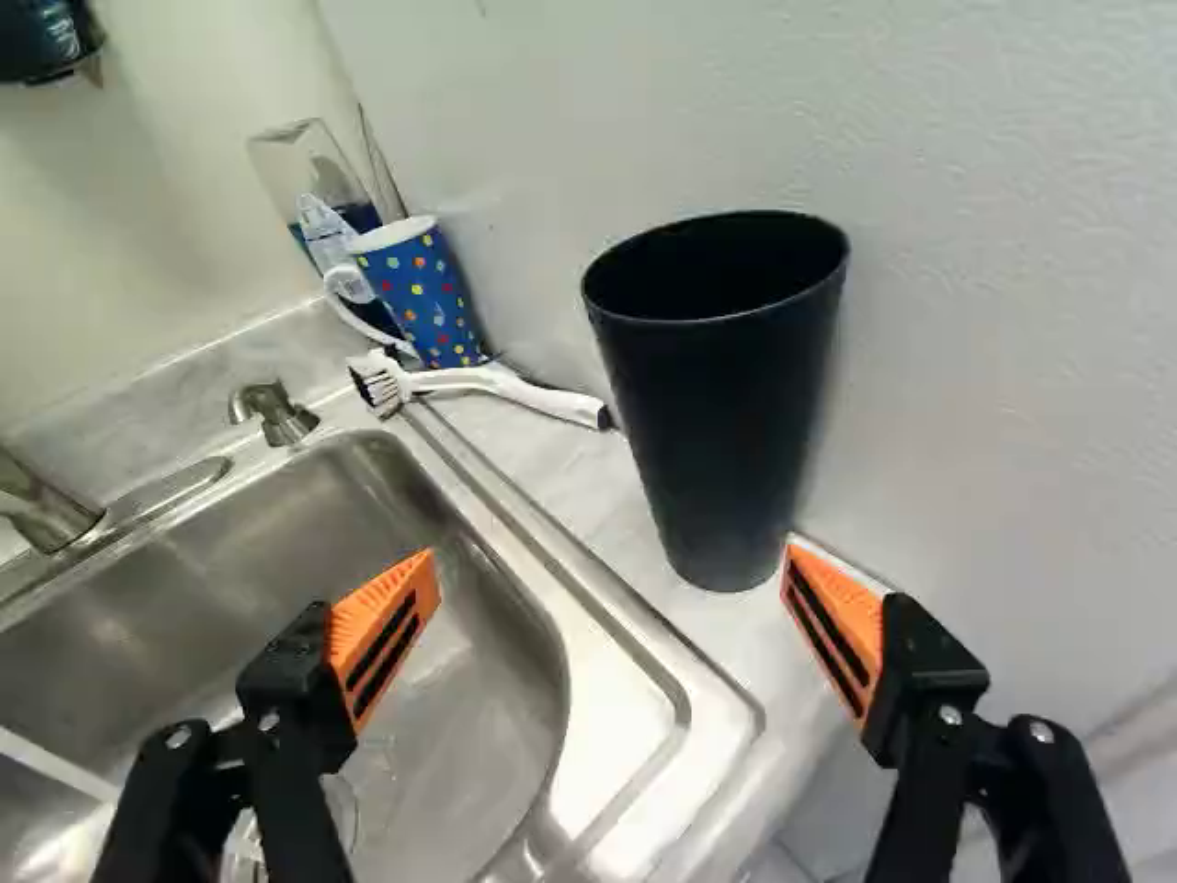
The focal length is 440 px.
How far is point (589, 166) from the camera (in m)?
0.23
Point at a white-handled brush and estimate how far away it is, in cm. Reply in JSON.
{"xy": [381, 381], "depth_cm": 42.4}
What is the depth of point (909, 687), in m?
0.11
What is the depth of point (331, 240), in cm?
43.6
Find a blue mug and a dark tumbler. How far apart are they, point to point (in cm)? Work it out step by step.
Blue mug: at (407, 262), depth ~ 39.5 cm
Dark tumbler: at (729, 394), depth ~ 13.9 cm
Offset in the image plane ~ 27.0 cm
Depth offset = 39.5 - 13.9 = 25.6 cm
Distance = sqrt(offset in the image plane**2 + depth offset**2) = sqrt(27.0**2 + 25.6**2) = 37.2 cm
